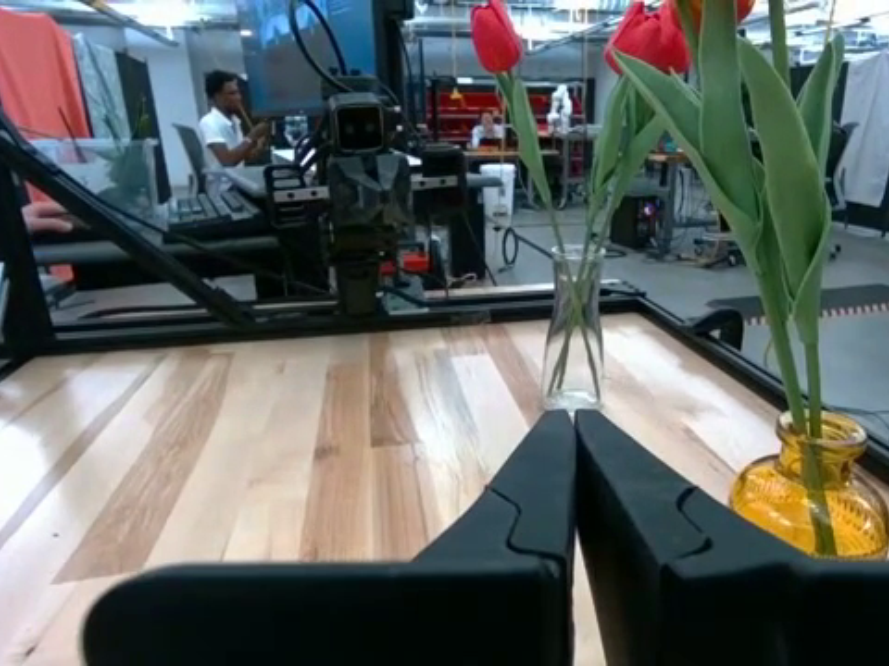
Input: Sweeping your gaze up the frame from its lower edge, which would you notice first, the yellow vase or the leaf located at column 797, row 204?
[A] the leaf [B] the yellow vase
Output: B
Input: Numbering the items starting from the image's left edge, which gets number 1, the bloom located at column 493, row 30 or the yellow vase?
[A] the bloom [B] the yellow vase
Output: A
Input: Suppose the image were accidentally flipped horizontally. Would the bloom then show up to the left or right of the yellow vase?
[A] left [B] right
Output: B
